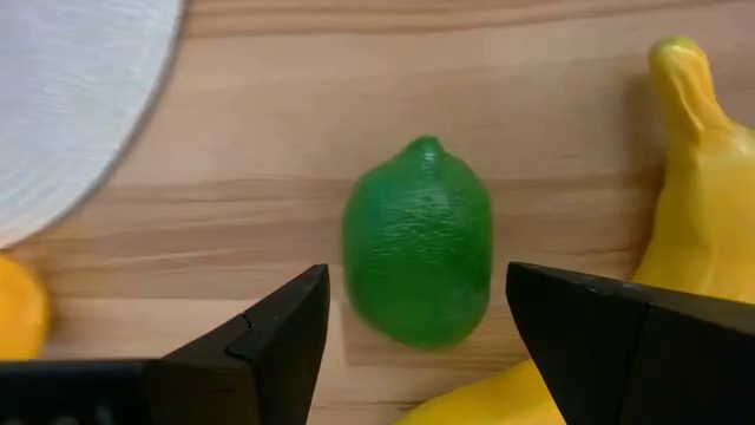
From this photo, how wide is the small green lime-shaped fruit? Answer: 4.7 cm
How long is the small green lime-shaped fruit? Answer: 6.7 cm
